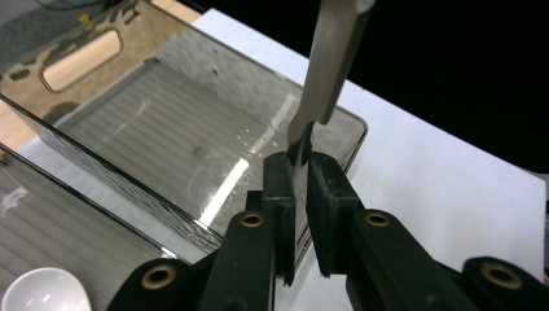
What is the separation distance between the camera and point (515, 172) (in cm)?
35.0

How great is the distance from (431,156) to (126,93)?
1.199ft

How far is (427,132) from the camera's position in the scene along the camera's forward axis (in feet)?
1.18

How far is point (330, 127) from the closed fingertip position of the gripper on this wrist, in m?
0.17

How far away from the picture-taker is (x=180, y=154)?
0.28 metres

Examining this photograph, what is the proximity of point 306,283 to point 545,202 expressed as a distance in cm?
32.1

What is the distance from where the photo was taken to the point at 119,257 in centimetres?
22.8

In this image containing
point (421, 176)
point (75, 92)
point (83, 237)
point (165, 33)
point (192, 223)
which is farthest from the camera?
point (421, 176)

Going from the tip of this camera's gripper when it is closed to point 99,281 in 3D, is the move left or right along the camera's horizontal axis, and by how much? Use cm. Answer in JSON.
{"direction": "left", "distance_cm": 14.6}

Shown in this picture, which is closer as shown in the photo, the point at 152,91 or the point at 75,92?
the point at 75,92

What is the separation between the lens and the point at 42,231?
8.95 inches

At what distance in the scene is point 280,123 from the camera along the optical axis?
0.31 meters

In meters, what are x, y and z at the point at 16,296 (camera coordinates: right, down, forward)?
(-0.169, 0.092, 0.184)

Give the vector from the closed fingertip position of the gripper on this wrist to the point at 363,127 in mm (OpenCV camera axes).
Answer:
(68, -32, 131)

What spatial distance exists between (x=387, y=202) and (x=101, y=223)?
276 millimetres

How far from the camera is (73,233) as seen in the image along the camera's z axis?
23.1cm

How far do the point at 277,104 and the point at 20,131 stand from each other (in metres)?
0.25

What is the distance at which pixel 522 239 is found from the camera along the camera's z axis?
1.001ft

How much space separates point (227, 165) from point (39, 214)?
16.3 cm

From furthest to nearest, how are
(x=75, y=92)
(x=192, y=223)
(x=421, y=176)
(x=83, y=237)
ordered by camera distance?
(x=421, y=176)
(x=75, y=92)
(x=83, y=237)
(x=192, y=223)

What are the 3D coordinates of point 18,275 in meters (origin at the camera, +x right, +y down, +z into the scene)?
(-0.192, 0.090, 0.210)

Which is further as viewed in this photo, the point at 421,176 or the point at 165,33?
the point at 421,176

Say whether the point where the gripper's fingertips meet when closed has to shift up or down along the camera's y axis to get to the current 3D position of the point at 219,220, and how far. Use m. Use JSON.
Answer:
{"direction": "down", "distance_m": 0.052}

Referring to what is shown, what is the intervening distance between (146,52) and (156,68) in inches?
0.82

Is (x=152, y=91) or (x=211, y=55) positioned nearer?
(x=211, y=55)

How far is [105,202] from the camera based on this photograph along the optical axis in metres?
0.25

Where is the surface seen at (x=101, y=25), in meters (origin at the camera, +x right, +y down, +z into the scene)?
(-0.165, -0.125, 0.266)
